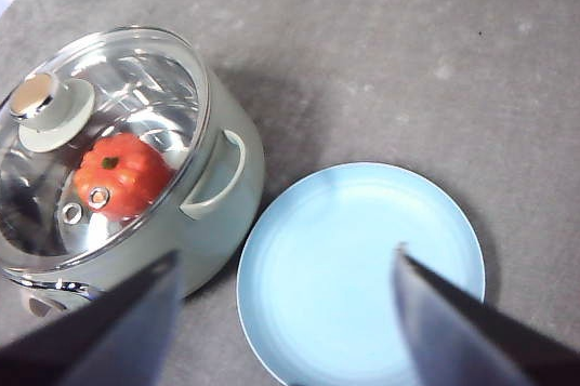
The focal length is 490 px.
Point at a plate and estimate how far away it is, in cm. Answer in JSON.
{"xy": [314, 289], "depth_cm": 41.6}
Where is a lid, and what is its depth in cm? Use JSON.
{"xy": [114, 105], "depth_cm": 49.5}
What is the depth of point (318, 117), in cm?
50.8
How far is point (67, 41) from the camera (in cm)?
74.6
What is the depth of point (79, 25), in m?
0.76
